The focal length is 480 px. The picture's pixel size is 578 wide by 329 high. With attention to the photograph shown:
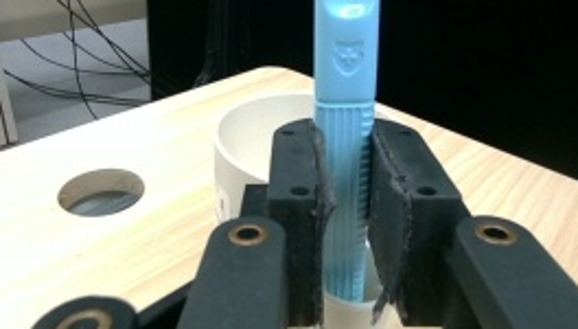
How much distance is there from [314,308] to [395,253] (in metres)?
0.016

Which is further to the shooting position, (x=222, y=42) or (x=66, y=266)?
(x=222, y=42)

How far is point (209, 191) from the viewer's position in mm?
303

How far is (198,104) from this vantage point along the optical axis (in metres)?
0.404

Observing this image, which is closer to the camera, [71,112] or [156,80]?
[156,80]

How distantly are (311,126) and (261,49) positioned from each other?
3.844ft

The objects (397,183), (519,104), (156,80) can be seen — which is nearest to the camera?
(397,183)

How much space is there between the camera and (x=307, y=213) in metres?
0.076

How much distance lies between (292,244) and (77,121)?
1.702m

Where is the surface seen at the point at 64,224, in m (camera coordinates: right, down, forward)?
(-0.123, 0.033, 0.268)

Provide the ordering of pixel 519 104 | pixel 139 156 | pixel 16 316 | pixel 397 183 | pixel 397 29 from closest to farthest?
pixel 397 183, pixel 16 316, pixel 139 156, pixel 519 104, pixel 397 29

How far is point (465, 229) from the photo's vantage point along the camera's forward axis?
0.071m

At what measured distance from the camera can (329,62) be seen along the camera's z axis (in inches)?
3.71

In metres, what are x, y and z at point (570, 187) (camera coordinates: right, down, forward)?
(0.206, 0.017, 0.343)

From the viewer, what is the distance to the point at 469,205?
314mm

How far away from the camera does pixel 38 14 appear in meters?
1.351

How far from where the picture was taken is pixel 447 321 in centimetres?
7.7

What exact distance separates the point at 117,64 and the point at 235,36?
92.9cm

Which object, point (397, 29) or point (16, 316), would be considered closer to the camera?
point (16, 316)

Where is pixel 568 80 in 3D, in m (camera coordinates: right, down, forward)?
(0.460, -0.138, 0.756)

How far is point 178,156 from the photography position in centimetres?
33.4

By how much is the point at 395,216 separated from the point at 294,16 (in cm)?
110.4

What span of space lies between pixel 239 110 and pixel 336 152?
92mm
